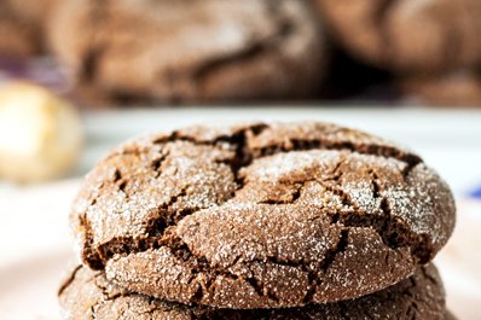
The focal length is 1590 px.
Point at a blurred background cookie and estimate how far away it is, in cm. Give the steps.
Position in the image: (186, 38)
Endpoints: (48, 23), (324, 50)
Size in the image = √((324 - 48)² + (50 - 23)²) = 277 px
True size ≈ 8.9 cm
Depth = focal length × true size / size in the image = 1590 × 8.9 / 277 = 51.1 cm
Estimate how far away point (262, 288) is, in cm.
29.1
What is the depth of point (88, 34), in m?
0.509
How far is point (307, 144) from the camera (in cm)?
33.0
